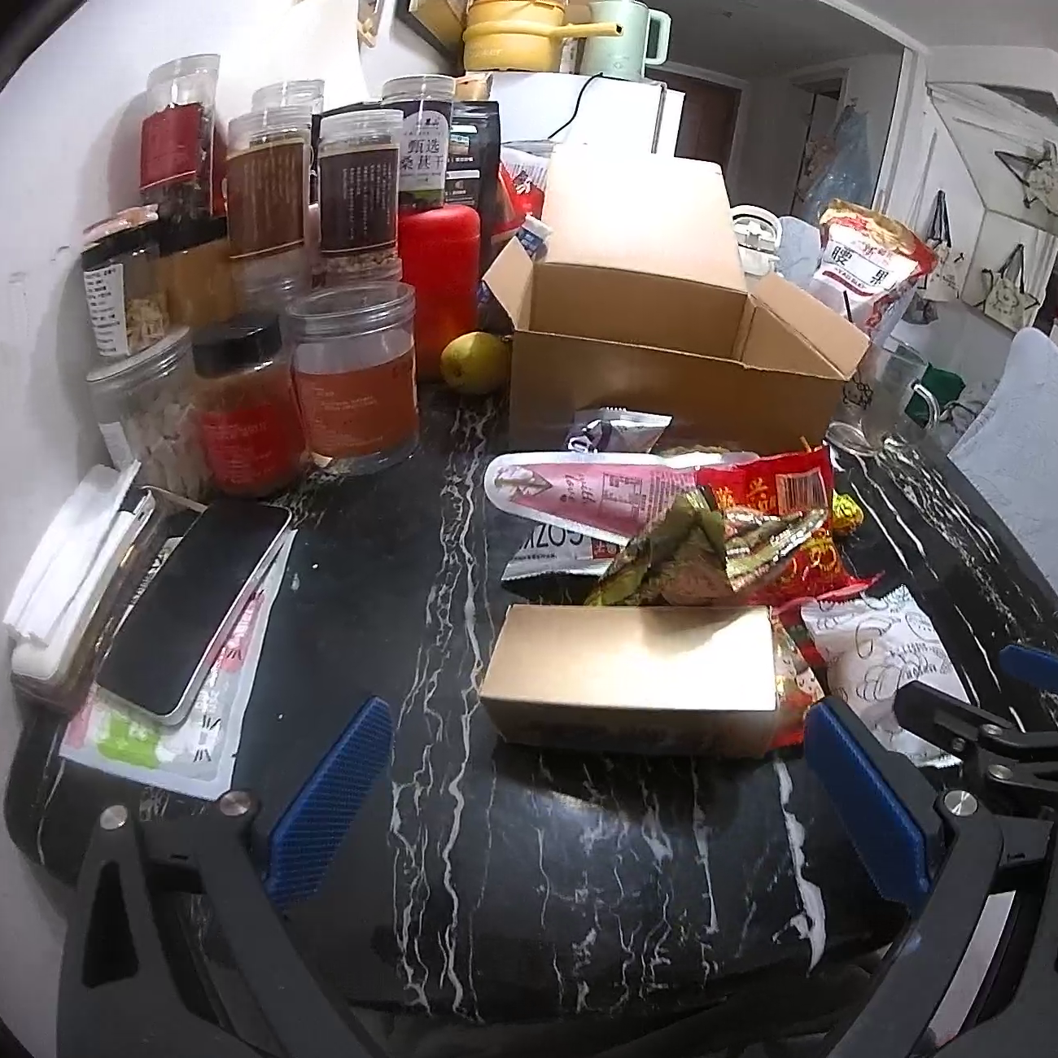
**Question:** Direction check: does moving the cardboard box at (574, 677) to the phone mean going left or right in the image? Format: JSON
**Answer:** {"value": "left"}

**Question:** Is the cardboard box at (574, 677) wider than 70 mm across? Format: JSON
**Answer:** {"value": false}

